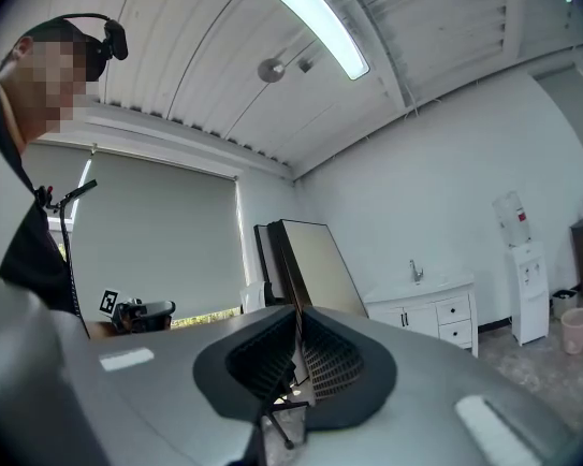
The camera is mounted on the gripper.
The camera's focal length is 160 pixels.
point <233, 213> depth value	2.05 m.
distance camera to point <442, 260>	1.36 m.
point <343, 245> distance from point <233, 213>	1.56 m.
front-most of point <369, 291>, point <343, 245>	Point <369, 291>.
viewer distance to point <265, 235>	1.91 m.
